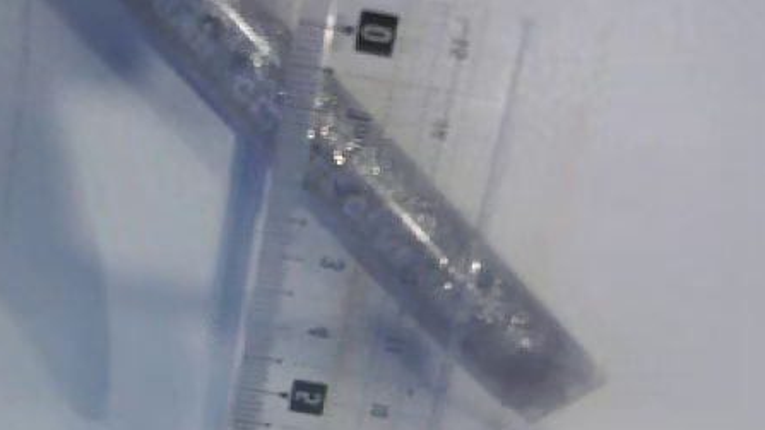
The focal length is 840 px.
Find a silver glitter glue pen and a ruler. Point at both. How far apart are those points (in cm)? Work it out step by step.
Silver glitter glue pen: at (226, 43), depth ~ 10.9 cm
Ruler: at (341, 377), depth ~ 12.7 cm
Difference in the image plane ~ 4.8 cm
Depth difference = 12.7 - 10.9 = 1.8 cm
Total distance = sqrt(difference in the image plane**2 + depth difference**2) = sqrt(4.8**2 + 1.8**2) = 5.1 cm
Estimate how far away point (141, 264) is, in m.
0.128
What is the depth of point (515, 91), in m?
0.120
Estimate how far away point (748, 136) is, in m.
0.122
